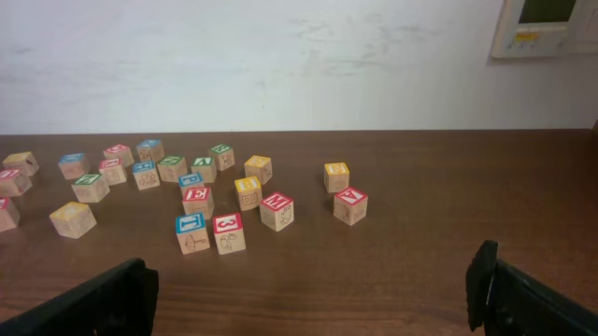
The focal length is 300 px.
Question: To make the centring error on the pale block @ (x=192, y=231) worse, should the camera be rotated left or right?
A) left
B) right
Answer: B

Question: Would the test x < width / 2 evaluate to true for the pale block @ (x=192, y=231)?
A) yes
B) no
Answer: A

